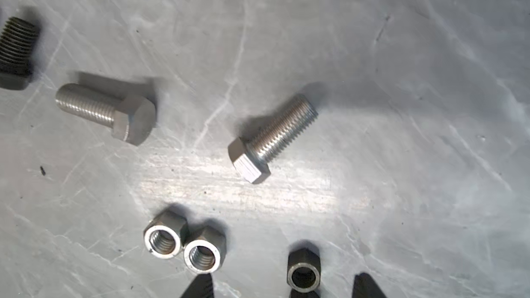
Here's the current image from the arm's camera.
Query: If air were blown at the silver bolt at <127, 115> from the photo's middle outward, which way would the silver bolt at <127, 115> be pushed, right or left?
Result: left
Query: Suppose a check flags an error unless the silver bolt at <127, 115> sits right of the gripper from the camera's view. Would the check pass?
Result: no
